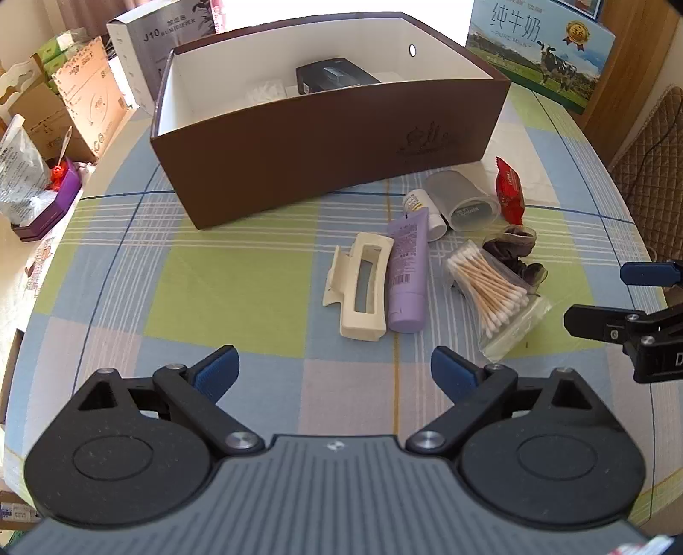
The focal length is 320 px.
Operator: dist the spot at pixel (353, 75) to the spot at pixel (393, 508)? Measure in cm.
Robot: 44.3cm.
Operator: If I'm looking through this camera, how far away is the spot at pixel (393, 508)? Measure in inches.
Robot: 1.6in.
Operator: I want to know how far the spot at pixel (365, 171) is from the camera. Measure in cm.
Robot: 30.9cm.
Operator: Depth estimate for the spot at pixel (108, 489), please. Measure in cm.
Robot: 3.6cm.
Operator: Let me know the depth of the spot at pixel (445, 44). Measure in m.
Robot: 0.313m.
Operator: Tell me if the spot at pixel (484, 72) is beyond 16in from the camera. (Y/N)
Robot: N.
